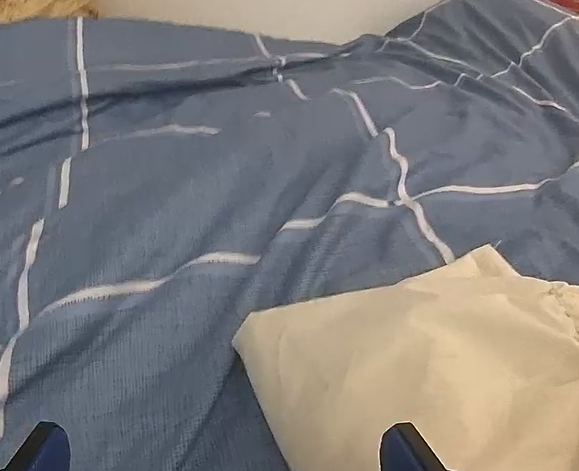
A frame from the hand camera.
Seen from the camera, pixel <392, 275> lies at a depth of 11 in.
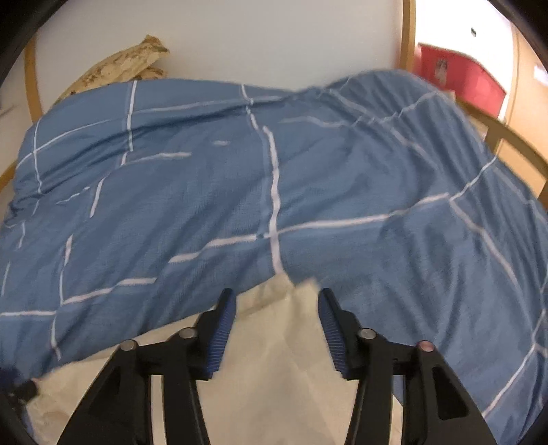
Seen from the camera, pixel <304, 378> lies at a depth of 5 in.
